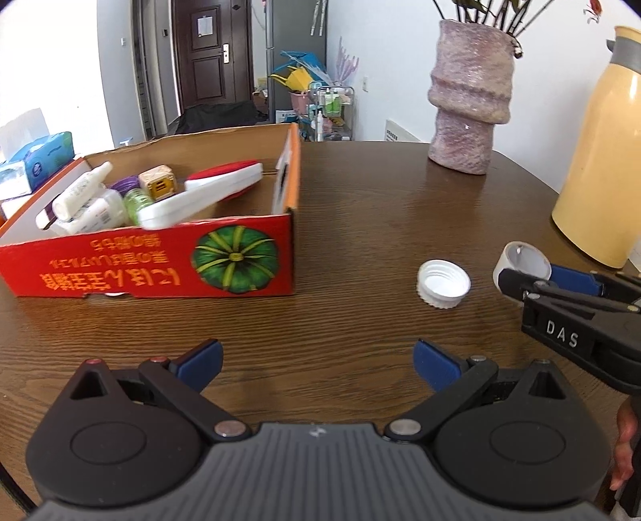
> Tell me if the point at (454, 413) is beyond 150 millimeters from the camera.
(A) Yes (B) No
(B) No
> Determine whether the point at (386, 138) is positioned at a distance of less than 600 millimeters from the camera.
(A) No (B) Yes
(A) No
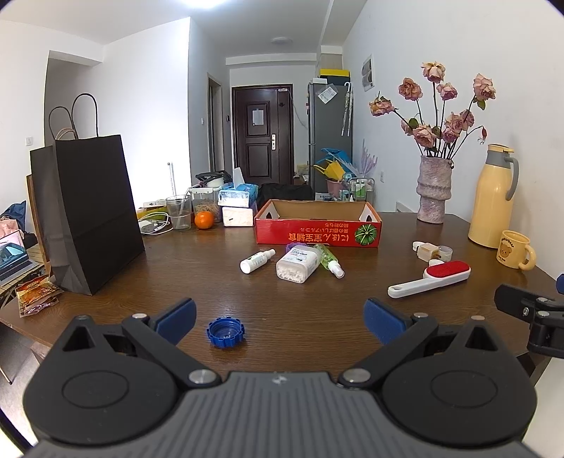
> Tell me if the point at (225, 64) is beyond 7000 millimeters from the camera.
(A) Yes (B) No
(B) No
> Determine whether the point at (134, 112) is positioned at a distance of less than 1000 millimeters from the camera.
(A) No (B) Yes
(A) No
